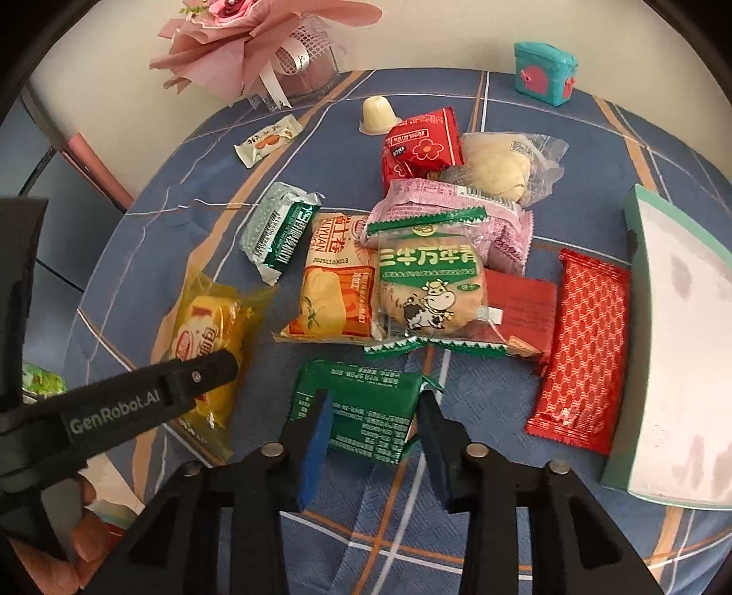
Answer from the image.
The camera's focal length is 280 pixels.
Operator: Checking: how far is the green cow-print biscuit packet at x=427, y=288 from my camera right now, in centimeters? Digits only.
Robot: 11.9
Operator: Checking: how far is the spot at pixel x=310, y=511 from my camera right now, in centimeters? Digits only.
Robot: 12.7
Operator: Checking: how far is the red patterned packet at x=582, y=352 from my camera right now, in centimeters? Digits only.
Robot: 12.5
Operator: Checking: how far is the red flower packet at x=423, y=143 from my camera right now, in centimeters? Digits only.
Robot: 15.8
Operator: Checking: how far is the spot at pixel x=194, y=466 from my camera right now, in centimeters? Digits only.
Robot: 6.5
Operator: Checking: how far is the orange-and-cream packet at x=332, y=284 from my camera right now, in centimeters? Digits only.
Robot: 14.3
